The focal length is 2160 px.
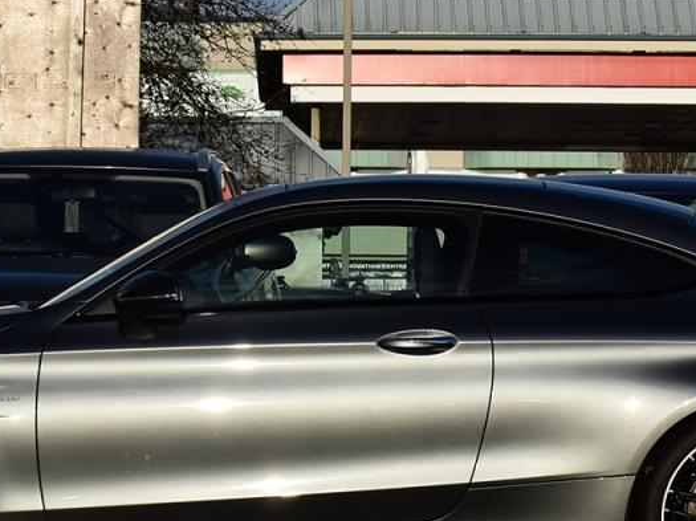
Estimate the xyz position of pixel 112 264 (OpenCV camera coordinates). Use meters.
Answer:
(-0.82, 0.01, 7.48)

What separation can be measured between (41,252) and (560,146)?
1916 inches

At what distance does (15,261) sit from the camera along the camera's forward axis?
1119 centimetres

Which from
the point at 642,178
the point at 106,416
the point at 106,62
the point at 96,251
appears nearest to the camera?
the point at 106,416

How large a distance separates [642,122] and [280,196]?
43.2m

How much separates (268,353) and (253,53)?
33956 millimetres

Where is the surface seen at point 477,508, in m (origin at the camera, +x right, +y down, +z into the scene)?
(0.43, 0.82, 7.12)

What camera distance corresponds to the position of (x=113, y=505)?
23.3ft

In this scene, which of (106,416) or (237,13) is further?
(237,13)

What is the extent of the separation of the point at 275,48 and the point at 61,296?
3516cm

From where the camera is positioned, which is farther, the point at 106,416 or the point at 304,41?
the point at 304,41

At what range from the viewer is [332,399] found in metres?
7.11

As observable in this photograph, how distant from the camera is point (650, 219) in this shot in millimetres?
7543

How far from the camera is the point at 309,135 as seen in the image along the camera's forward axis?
46.5m

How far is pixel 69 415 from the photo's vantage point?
7115mm

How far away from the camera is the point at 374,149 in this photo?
61.1 meters

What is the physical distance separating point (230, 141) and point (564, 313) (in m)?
28.4

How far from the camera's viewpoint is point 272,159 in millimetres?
36403

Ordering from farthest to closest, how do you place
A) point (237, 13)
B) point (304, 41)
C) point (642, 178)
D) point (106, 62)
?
1. point (304, 41)
2. point (237, 13)
3. point (106, 62)
4. point (642, 178)

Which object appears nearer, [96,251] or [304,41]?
[96,251]

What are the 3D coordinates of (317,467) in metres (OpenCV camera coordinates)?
(-0.10, 0.68, 7.10)

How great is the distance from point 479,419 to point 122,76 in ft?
34.7

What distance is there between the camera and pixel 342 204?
24.7 feet
